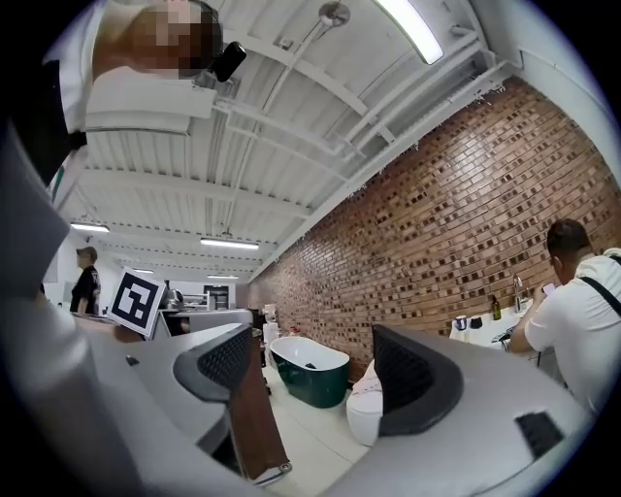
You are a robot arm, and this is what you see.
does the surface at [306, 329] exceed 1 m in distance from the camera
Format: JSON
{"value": true}
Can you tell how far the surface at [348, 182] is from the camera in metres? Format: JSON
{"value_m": 1.72}
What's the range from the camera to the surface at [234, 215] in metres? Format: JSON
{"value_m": 2.57}
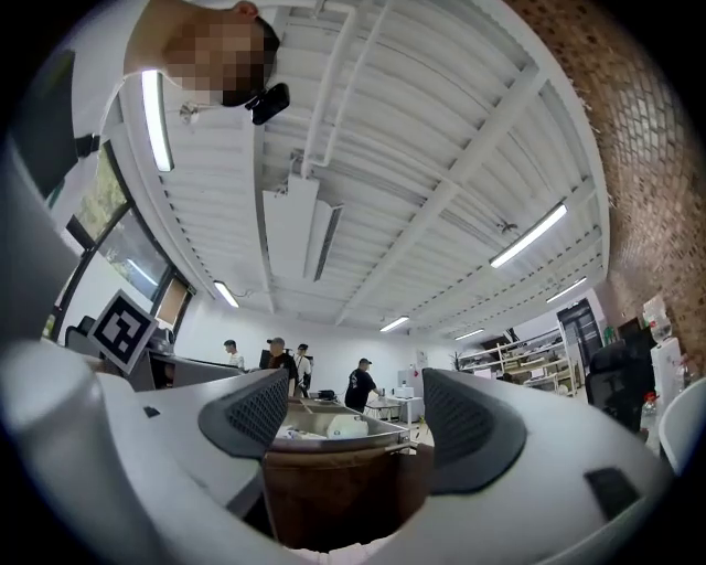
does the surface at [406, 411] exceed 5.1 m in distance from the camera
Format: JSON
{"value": false}
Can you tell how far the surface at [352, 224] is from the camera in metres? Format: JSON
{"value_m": 1.97}
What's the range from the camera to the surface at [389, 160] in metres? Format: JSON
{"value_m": 1.31}
